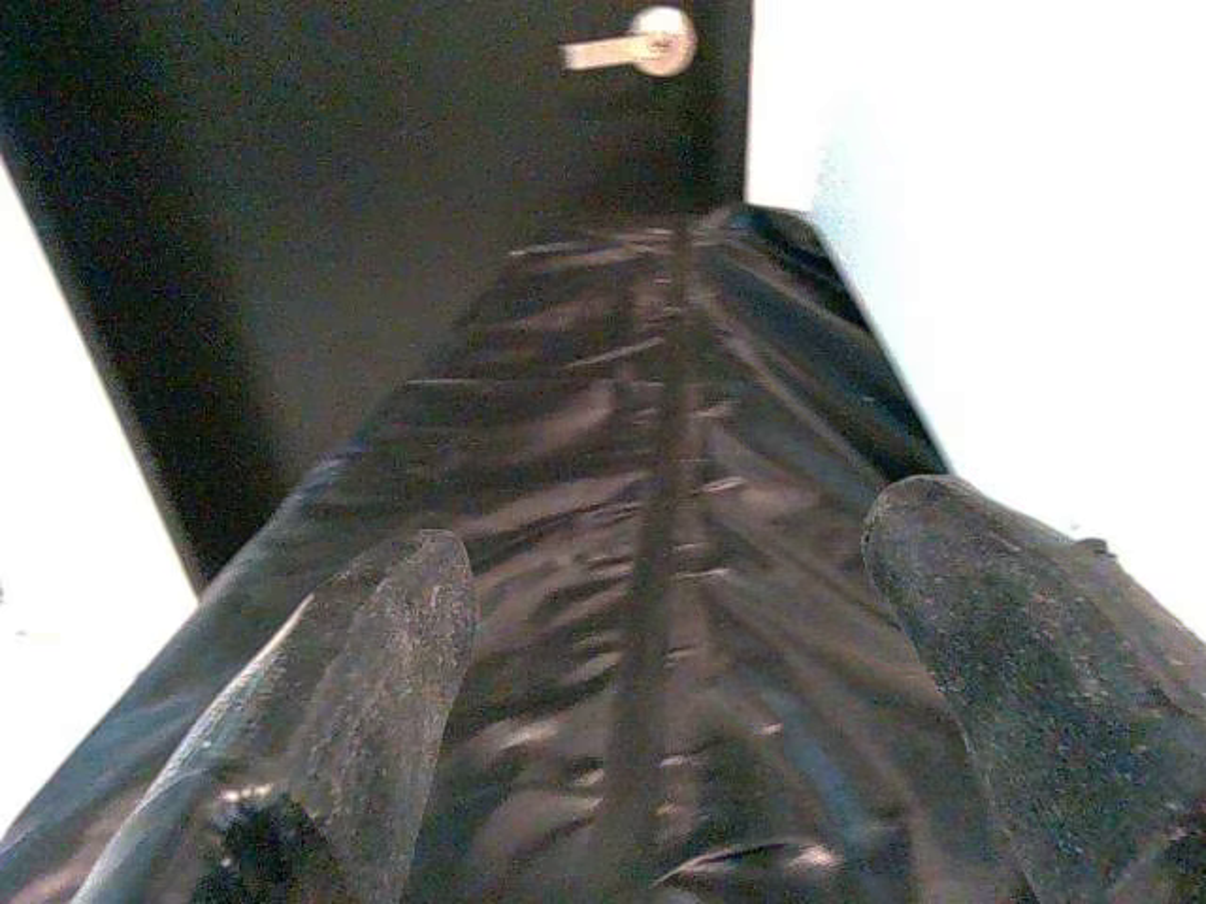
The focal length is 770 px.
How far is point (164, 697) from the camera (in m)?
0.223
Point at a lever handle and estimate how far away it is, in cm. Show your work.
Pixel: (632, 44)
Edge pixels: (579, 42), (696, 42)
Apparent size = 696 - 579 = 117 px
True size: about 12.3 cm
Depth = focal length * true size / apparent size = 770 * 12.3 / 117 = 80.9 cm
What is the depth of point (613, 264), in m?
0.573
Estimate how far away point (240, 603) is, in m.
0.258
